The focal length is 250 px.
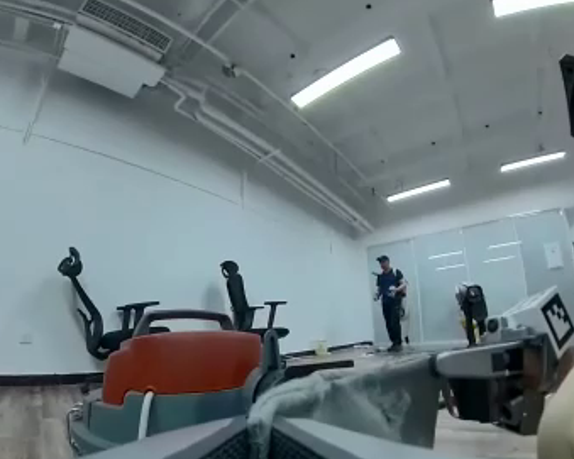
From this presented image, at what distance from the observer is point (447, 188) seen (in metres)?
5.845

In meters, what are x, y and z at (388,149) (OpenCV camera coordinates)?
(2.101, -1.696, 5.299)

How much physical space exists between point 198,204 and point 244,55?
6.781 feet

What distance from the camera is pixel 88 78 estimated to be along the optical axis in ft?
7.131

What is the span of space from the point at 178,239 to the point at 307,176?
2.404 meters

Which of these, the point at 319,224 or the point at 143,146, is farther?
the point at 319,224

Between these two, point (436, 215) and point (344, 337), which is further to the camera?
point (436, 215)

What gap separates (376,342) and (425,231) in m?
2.948

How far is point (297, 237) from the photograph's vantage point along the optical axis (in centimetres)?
467.5

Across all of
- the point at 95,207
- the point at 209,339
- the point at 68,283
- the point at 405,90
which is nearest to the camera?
the point at 209,339

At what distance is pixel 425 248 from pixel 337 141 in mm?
3155

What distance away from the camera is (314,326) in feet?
14.255

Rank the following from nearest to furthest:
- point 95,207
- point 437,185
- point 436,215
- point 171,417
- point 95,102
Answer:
1. point 171,417
2. point 95,207
3. point 95,102
4. point 437,185
5. point 436,215

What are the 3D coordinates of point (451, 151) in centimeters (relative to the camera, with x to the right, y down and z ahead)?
(334.0, -170.1, 494.2)

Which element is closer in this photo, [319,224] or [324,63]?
[324,63]

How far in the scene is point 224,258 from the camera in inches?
125.91

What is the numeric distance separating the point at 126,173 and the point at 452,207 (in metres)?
6.409

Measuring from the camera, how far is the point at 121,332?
1.667 m

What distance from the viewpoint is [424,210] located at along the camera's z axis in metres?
6.051

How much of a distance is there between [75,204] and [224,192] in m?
1.935

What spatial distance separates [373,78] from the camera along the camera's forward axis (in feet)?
12.153

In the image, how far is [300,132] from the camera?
15.334 feet

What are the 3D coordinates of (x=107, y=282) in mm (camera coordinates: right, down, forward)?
(-1644, 420, 1979)
